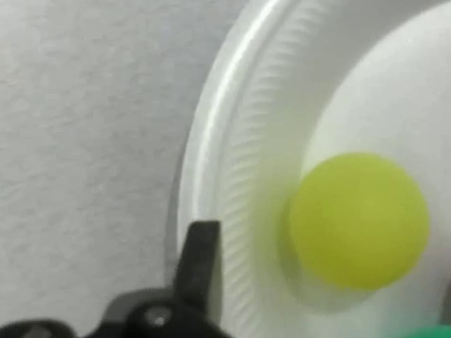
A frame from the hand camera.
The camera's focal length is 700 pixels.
What width must the gripper clear to close on the yellow-green ball? -> Approx. 1.5 inches.
